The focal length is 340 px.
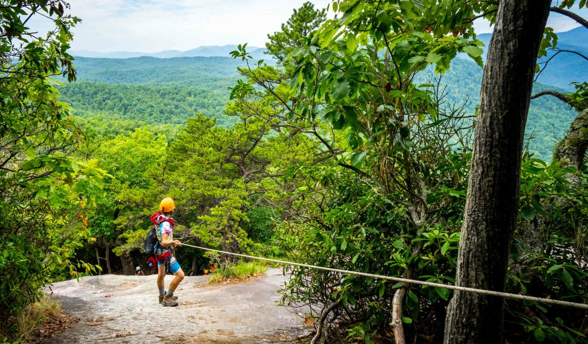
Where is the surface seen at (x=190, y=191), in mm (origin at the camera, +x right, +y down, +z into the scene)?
(-4423, 838, 14461)

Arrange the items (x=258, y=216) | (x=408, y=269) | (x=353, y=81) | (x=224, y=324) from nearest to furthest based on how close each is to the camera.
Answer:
(x=353, y=81) → (x=408, y=269) → (x=224, y=324) → (x=258, y=216)

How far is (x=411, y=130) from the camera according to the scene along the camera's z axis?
2984mm

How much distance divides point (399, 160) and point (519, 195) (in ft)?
3.72

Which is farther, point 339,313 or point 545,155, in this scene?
point 545,155

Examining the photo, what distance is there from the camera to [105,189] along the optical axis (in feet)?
70.1

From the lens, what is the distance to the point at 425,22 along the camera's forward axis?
8.82 feet

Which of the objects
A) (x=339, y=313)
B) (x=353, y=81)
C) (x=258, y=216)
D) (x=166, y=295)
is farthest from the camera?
(x=258, y=216)

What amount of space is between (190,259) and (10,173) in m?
22.7

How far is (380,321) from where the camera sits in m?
2.91

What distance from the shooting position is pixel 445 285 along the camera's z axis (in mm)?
1711

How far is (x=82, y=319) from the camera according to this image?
488cm

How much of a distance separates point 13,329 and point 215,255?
7.00m

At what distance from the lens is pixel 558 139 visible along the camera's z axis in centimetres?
311

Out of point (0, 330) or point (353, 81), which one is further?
point (0, 330)

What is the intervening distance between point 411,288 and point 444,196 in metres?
0.75

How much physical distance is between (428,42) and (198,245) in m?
21.0

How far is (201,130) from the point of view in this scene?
15875 millimetres

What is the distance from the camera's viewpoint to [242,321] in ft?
16.4

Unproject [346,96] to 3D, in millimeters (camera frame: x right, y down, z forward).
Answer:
(323, -466, 2076)

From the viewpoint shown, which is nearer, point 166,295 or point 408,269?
point 408,269

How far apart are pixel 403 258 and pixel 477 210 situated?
0.82 metres

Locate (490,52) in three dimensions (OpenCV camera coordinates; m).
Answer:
(0.97, -0.59, 1.67)
